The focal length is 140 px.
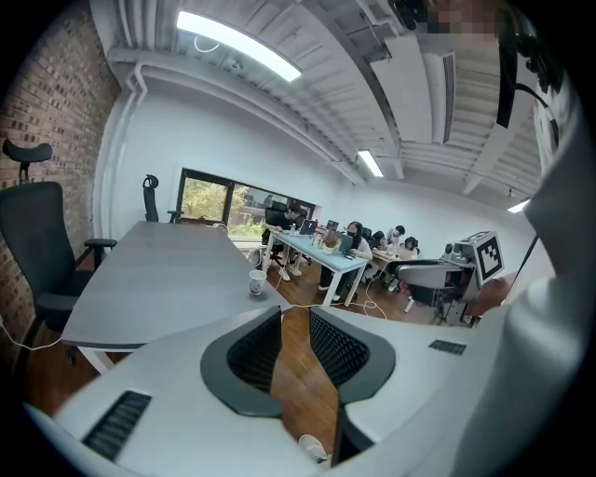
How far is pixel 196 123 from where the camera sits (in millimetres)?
1487

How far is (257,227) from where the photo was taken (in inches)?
121.59

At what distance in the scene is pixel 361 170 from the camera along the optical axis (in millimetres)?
3911

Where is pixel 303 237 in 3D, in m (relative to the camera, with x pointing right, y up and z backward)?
(0.092, 0.003, -1.966)

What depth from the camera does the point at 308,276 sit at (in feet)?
8.30

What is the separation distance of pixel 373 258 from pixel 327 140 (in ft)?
9.42

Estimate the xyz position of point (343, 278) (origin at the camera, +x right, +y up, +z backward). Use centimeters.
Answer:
(62.8, -55.1, -181.1)

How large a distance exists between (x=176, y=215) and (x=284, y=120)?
2.26m

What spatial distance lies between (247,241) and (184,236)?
2143 mm

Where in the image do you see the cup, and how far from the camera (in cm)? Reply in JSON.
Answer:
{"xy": [257, 282], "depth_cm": 54.2}

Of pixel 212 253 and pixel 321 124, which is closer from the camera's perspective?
pixel 212 253

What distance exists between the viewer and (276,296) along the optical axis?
23.26 inches

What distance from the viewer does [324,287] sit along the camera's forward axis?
7.085 feet

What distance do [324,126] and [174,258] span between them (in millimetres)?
3296

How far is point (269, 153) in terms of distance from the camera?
98.46 inches

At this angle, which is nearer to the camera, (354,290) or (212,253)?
(212,253)

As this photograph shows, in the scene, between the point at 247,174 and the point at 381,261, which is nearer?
the point at 247,174

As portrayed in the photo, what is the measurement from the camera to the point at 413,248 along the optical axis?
2.70 meters

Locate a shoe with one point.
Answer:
(311,446)
